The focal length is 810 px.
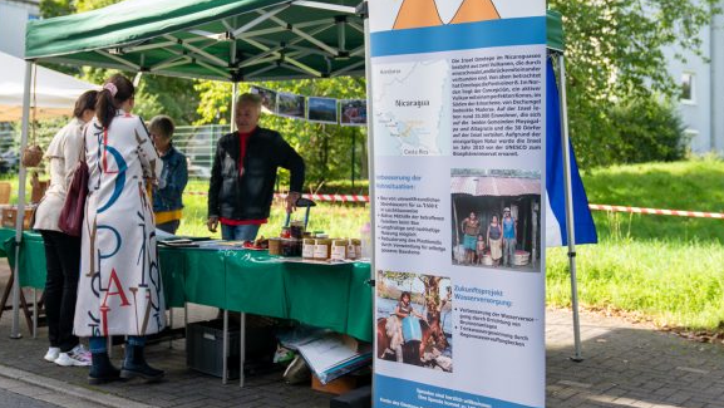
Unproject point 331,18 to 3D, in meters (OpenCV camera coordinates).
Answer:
(-0.24, -1.50, 6.53)

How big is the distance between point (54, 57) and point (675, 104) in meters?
29.7

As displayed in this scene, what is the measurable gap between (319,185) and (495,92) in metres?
15.6

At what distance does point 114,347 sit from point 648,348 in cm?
440

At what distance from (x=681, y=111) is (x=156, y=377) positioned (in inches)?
1375

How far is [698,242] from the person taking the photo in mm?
11459

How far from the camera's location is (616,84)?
17131 millimetres

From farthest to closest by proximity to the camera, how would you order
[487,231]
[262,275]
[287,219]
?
[287,219] > [262,275] > [487,231]

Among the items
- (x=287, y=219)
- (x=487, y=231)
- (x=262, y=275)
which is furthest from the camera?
(x=287, y=219)

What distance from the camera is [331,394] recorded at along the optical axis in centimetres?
532

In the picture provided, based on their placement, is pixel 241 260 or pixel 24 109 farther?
pixel 24 109

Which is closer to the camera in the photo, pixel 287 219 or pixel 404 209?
pixel 404 209

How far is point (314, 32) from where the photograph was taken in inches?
283

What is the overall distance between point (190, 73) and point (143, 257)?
11.8 ft

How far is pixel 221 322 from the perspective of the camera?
19.2 ft

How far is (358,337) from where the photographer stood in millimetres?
4715

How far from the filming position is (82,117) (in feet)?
18.9

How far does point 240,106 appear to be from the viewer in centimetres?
662

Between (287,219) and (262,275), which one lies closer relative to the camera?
(262,275)

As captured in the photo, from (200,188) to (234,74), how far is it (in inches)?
559

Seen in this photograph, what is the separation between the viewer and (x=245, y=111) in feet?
21.7

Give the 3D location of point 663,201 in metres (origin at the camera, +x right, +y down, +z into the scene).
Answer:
(6.60, -0.06, 18.30)

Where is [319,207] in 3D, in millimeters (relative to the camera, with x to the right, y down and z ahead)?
(-810, 71, 15392)
